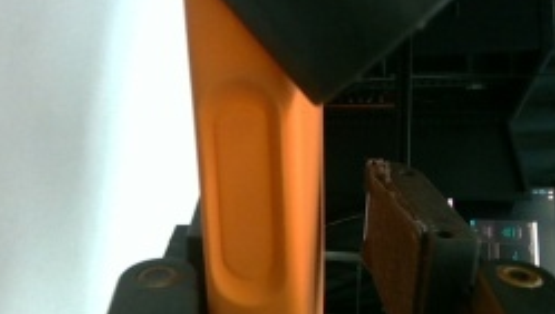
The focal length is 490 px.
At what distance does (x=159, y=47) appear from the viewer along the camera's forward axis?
248mm

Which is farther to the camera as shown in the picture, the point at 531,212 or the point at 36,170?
the point at 531,212

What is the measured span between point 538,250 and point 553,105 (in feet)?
2.59

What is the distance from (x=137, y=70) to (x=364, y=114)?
192.8cm

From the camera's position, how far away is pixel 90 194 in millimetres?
195

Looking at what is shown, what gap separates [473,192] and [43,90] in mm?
1623

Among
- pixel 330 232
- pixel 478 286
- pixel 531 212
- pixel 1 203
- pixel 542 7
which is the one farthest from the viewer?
pixel 330 232

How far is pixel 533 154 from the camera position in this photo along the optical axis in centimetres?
204.7

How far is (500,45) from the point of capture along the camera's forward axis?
1.50 metres

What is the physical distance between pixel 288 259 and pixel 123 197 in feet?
0.57

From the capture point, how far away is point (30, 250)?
16.4 centimetres

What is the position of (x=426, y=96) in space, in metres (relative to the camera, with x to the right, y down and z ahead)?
(0.639, -0.257, 2.088)

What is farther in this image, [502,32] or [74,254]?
[502,32]

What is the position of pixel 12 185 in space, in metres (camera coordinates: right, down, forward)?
(-0.087, 0.010, 0.156)

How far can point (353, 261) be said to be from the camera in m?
1.69

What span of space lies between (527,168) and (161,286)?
2.24 m

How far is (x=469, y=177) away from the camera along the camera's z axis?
1.68 m

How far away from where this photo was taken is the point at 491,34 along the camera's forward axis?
151.2cm

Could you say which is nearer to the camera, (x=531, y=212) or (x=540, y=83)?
(x=531, y=212)

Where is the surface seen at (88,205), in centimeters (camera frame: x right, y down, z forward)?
(-7.6, 2.0, 19.3)

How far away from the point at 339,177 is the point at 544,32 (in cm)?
83.4

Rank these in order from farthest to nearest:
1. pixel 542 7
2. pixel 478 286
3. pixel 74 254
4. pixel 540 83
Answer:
pixel 540 83, pixel 542 7, pixel 74 254, pixel 478 286

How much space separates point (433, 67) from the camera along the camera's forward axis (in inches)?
82.04
